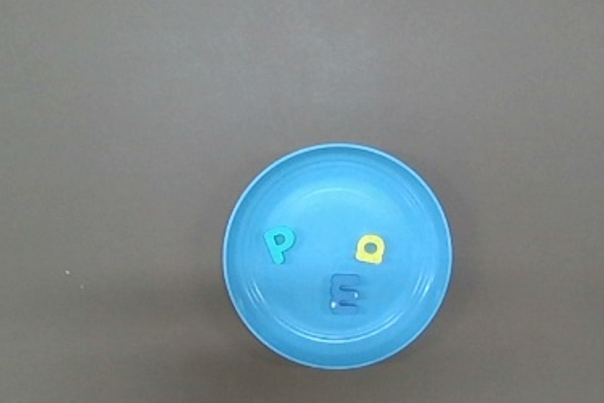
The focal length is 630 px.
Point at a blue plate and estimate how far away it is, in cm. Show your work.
Pixel: (335, 211)
Edge pixels: (257, 336), (418, 176)
Span in the image = sqrt((418 - 257)^2 + (336 - 176)^2) = 227 px
True span: about 19.7 cm
Distance from the camera = focal length * true span / span in the image = 630 * 19.7 / 227 = 54.7 cm
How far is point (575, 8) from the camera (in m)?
0.55
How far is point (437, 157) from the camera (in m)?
0.56
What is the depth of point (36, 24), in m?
0.53
